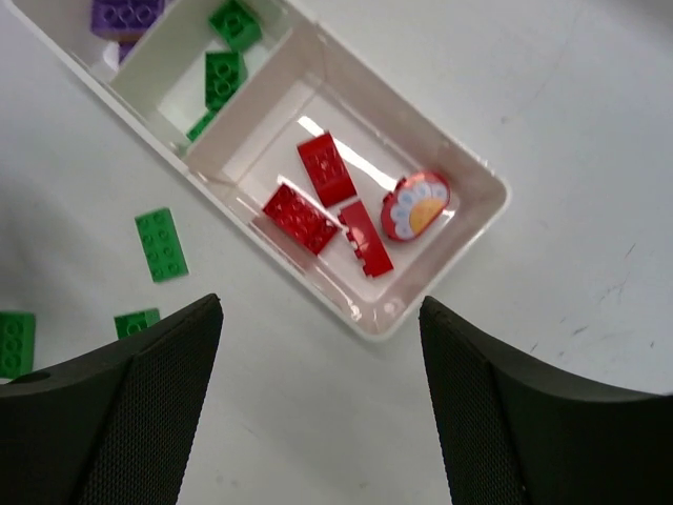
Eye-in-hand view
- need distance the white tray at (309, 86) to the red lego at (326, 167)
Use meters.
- About 0.082 m
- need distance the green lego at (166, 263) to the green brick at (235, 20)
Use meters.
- About 0.224 m
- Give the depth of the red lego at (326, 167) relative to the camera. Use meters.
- About 0.350 m
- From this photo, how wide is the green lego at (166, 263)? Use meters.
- About 0.033 m
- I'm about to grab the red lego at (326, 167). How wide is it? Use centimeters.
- About 3.0 cm
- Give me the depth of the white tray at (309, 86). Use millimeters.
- About 370 mm
